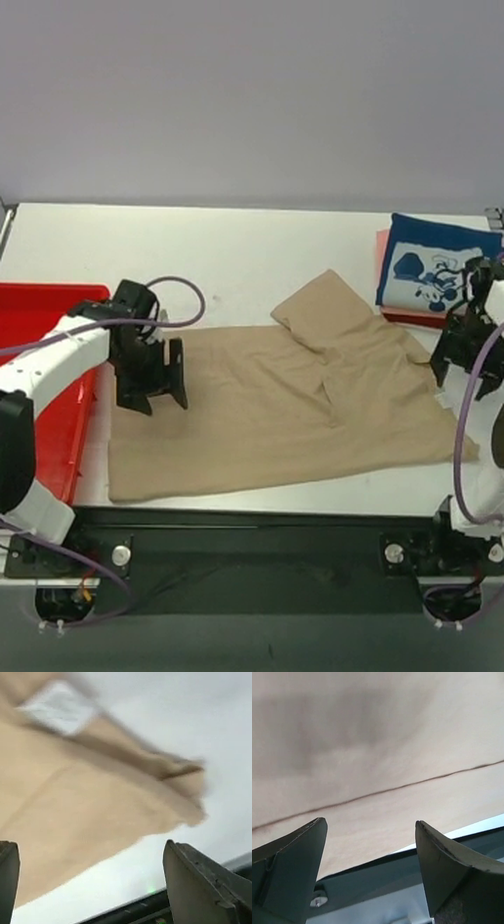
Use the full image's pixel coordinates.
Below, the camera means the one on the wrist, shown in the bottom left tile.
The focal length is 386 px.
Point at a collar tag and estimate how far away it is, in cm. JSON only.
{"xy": [58, 707], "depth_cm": 20.0}
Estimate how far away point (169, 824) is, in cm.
28.1
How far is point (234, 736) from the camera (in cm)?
23.2
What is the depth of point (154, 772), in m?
0.241
